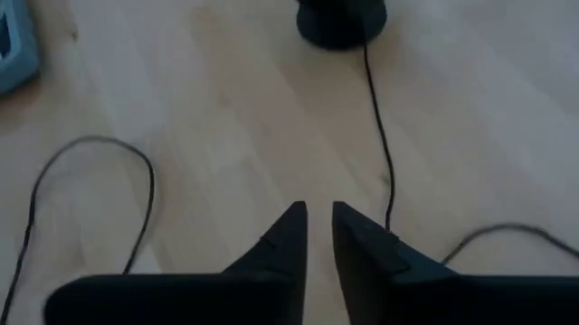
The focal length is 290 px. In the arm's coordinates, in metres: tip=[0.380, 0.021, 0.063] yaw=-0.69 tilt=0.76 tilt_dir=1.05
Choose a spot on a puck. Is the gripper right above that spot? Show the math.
Puck: pixel (342, 21)
Where the gripper would land: (329, 237)
Error right in the image ~ 0.016 m
Error up in the image ~ 0.150 m
Image right, in the arm's axes = (cos(yaw), sin(yaw)) = (cos(-0.69), sin(-0.69)) = (0.771, -0.637)
Image up, in the arm's axes = (-sin(yaw), cos(yaw)) = (0.637, 0.771)
Move = error right * image right + error up * image up = 0.016 * (0.771, -0.637) + 0.150 * (0.637, 0.771) = (0.108, 0.105) m
New position = tip + move = (0.380, 0.021) + (0.108, 0.105) = (0.488, 0.126) m
Length of the move = sqrt(0.108**2 + 0.105**2) = 0.151 m
Lined up (within 0.02 m)? 0.151 >= 0.02, so no
